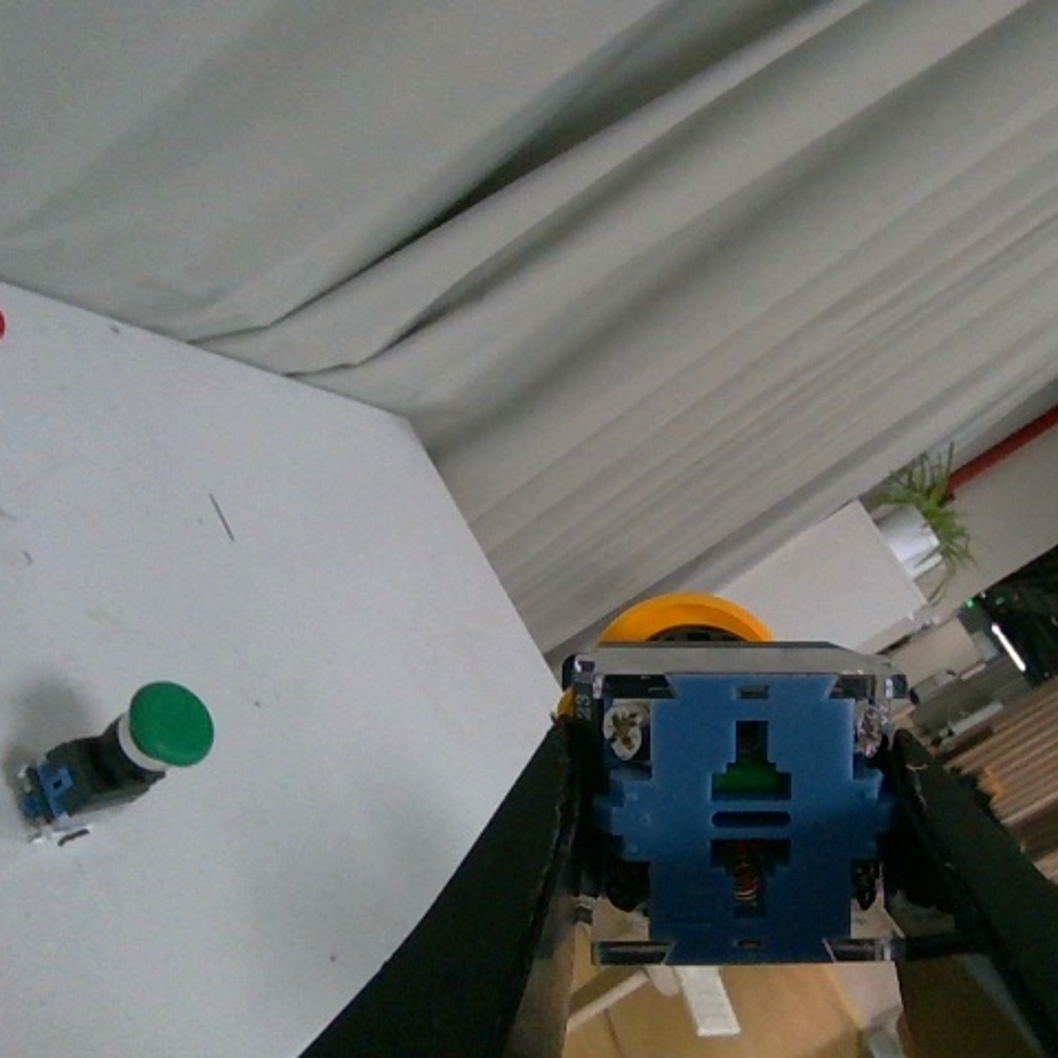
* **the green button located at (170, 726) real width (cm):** 3
